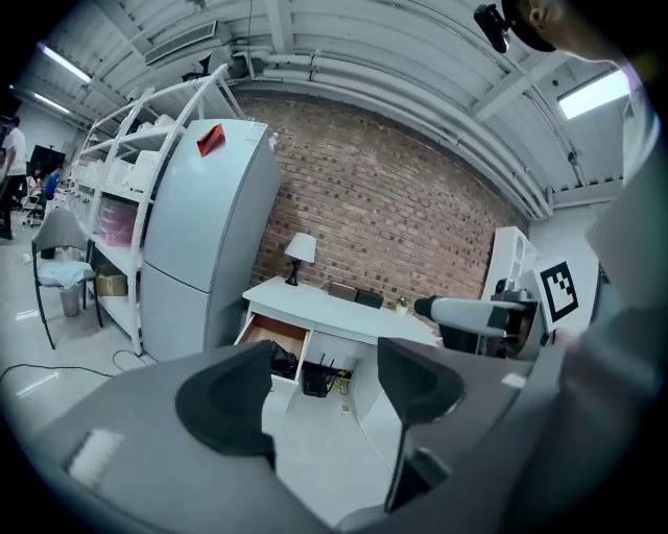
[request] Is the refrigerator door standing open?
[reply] No, it's closed.
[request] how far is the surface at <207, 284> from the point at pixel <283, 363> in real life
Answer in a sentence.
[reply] The direct distance between the point at pixel <283, 363> and the surface at <207, 284> works out to 48.8 cm.
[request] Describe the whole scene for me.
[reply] This is a wide fisheye view of an indoor workspace with a brick wall, exposed ceiling pipes and bright lights. A white desk with a lamp on top stands by the wall, next to a tall pale fridge and a white shelving unit. Dark gripper fingers are in the foreground, with people visible at the left and right edges.
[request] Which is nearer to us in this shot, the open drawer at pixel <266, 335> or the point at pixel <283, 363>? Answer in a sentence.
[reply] Comparing the open drawer at pixel <266, 335> with the point at pixel <283, 363>, the nearer to the camera is the point at pixel <283, 363>.
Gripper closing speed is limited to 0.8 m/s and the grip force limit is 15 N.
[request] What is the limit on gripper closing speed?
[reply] 0.8 m/s
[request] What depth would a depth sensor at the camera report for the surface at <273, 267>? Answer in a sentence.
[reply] From the lens, the surface at <273, 267> is about 122.5 cm away.
